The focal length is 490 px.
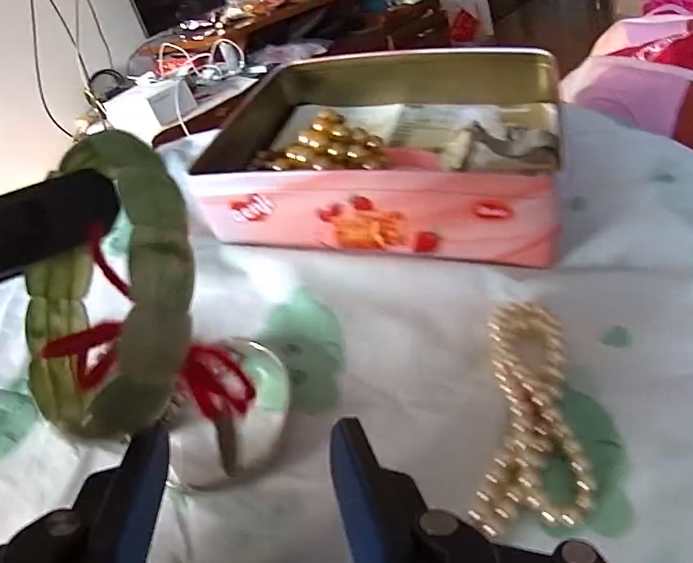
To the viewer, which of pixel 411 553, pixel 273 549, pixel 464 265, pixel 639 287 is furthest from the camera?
pixel 464 265

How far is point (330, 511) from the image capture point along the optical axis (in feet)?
0.488

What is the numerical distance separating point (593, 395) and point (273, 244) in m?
0.183

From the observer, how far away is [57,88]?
1.241 metres

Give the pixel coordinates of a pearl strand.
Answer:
(532, 424)

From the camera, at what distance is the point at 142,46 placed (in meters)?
1.352

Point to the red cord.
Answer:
(214, 381)

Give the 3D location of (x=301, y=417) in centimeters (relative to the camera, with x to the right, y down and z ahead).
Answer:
(-1.6, 5.1, 18.0)

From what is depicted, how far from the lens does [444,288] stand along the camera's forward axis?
218 mm

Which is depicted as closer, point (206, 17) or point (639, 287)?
point (639, 287)

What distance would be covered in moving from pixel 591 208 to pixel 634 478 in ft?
0.489

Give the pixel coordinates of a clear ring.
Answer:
(248, 424)

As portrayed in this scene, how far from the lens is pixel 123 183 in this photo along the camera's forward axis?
0.105 m

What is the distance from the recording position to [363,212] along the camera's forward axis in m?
0.233

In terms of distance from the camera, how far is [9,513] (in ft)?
0.511

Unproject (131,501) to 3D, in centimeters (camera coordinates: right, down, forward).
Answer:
(-3.6, 3.9, 7.4)

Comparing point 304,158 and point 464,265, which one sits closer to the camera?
point 464,265

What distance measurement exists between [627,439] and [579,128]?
0.224 meters

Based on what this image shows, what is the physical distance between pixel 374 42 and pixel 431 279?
161.4cm

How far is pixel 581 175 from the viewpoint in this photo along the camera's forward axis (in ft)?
0.848
